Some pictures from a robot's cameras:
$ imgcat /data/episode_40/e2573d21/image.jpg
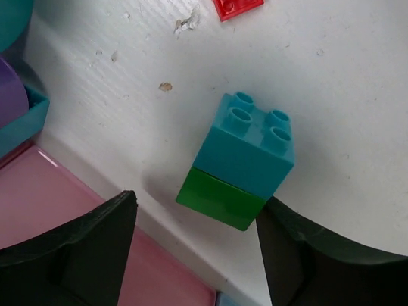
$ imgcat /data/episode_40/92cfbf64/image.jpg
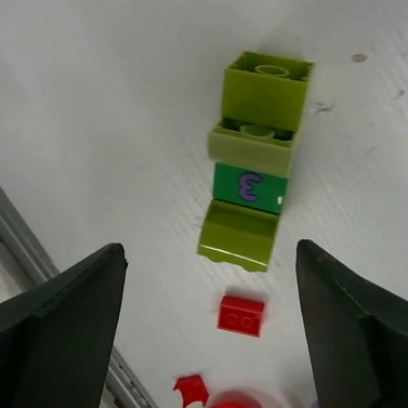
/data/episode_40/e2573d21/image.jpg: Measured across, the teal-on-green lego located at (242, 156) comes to 0.032 metres.
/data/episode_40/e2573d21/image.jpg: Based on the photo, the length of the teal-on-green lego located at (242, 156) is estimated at 0.049 metres.
